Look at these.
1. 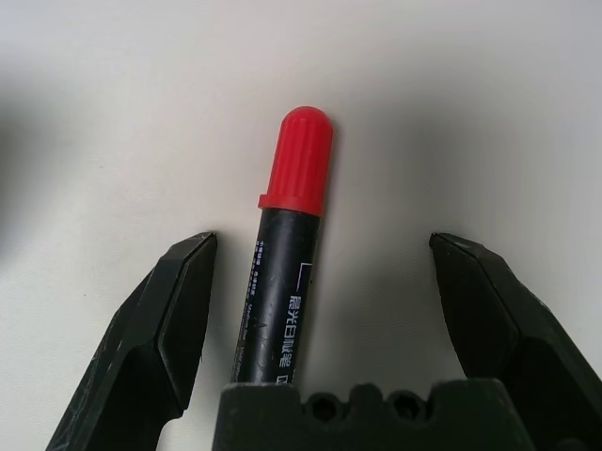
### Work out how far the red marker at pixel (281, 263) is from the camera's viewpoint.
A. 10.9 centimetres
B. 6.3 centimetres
A

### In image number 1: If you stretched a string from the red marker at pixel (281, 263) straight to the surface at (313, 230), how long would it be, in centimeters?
1.5 centimetres

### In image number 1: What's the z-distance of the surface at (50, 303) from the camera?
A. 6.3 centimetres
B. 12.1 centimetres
B

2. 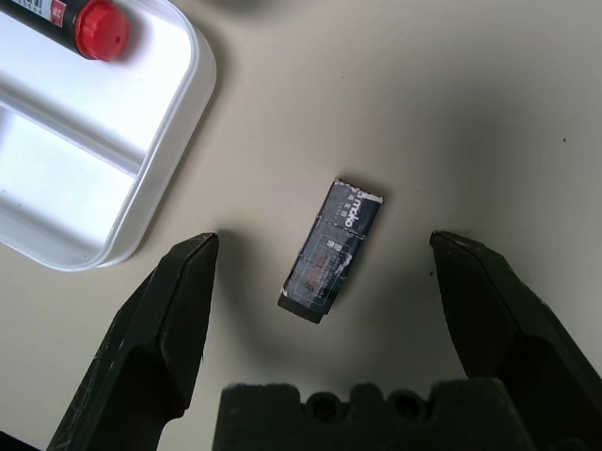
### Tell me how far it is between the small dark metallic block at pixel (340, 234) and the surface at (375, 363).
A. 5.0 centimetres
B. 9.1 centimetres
A

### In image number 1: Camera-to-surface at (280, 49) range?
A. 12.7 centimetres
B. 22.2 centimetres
A

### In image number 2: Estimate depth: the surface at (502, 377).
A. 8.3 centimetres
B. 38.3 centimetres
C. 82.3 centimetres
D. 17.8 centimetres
A

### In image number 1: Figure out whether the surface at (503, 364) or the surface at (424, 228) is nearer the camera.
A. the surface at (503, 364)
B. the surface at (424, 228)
A

